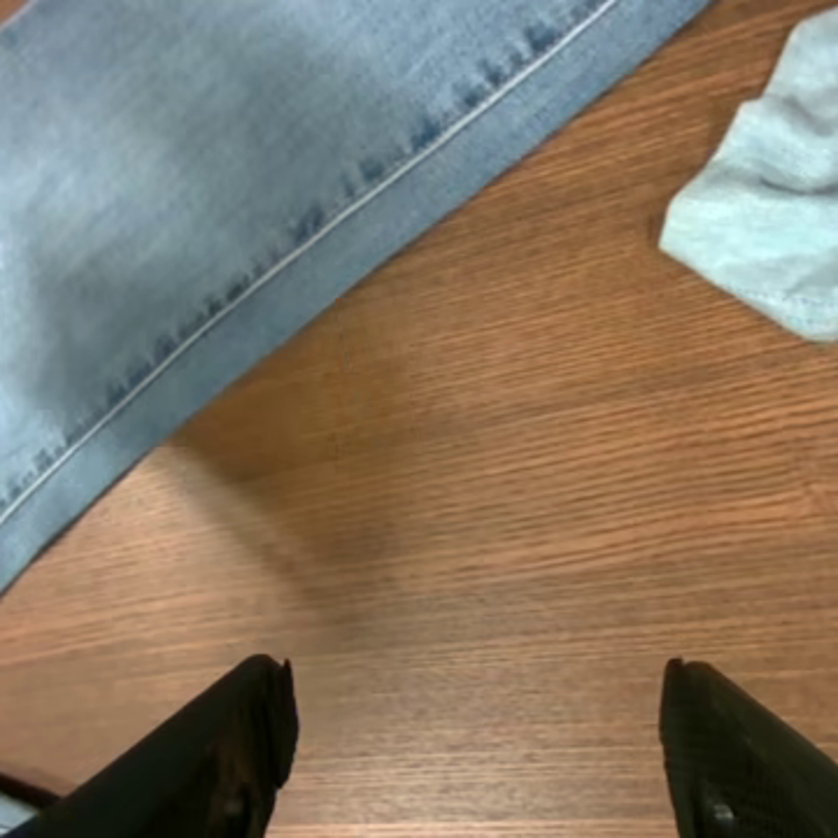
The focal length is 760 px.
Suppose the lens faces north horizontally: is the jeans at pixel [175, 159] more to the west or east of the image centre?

West

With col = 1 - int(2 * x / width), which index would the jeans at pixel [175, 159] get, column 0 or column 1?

Column 1

